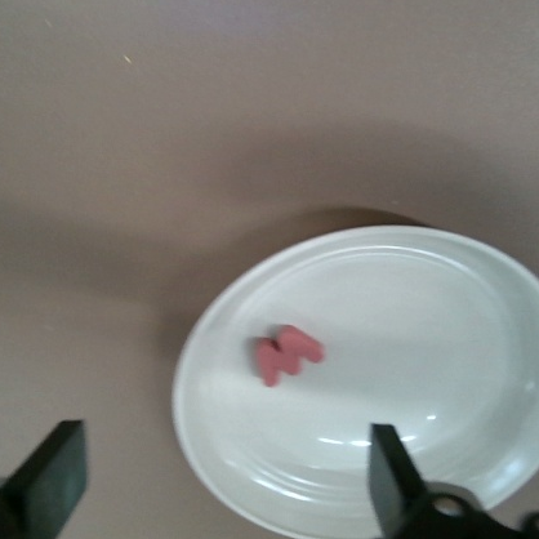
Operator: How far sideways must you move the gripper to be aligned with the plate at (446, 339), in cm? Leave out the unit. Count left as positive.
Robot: -10.4
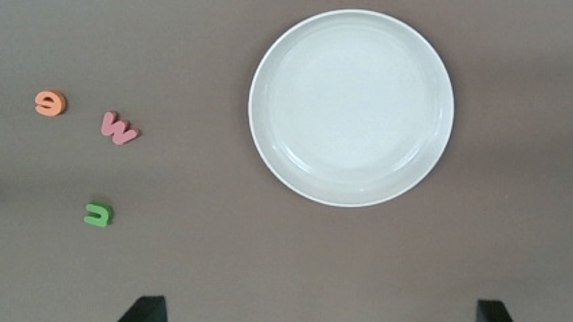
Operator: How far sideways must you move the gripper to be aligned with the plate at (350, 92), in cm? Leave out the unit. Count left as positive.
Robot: -0.3
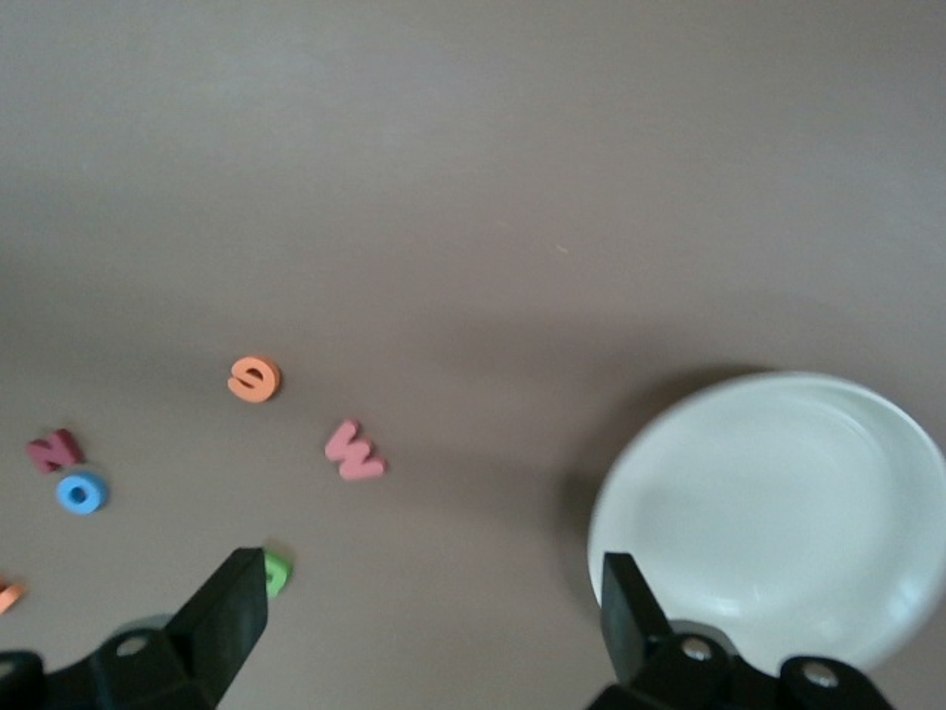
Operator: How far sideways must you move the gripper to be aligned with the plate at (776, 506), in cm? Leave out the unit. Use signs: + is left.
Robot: -18.6
